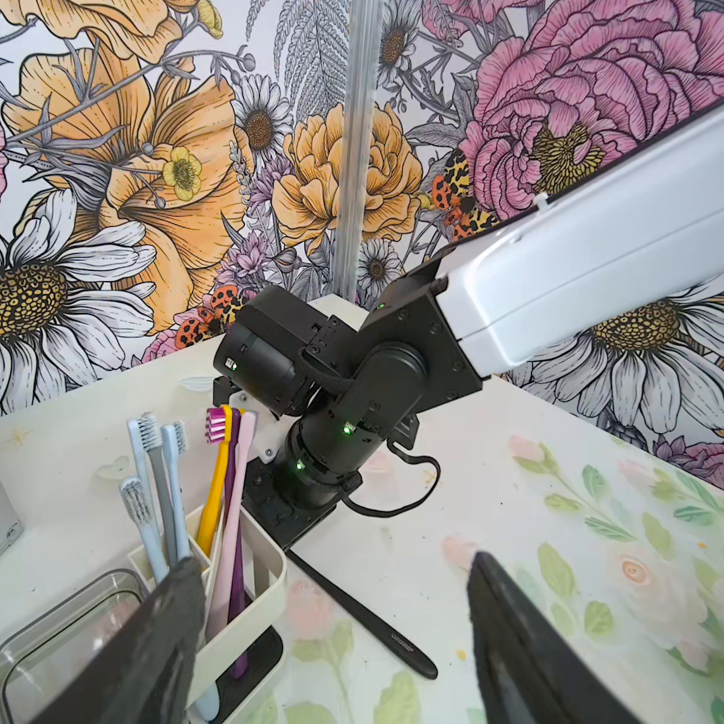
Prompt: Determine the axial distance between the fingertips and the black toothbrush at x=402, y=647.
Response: Approximately 12.8 cm.

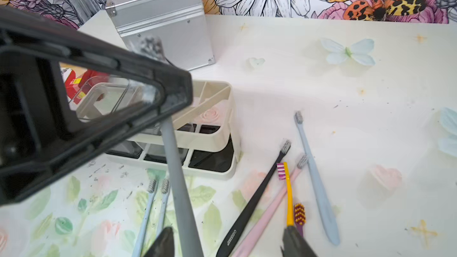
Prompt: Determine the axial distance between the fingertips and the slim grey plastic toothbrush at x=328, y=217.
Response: Approximately 12.4 cm.

